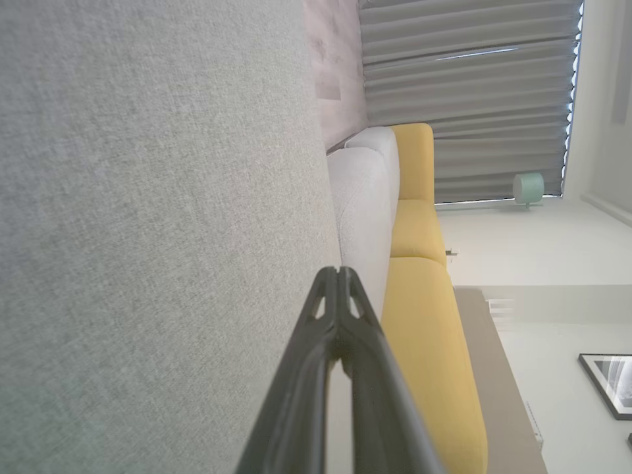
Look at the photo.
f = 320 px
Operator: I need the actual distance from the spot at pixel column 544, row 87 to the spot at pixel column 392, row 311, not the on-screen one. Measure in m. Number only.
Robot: 3.17
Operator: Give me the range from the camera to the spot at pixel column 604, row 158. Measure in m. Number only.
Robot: 2.95
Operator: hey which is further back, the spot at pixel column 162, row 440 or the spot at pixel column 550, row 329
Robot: spot at pixel column 550, row 329
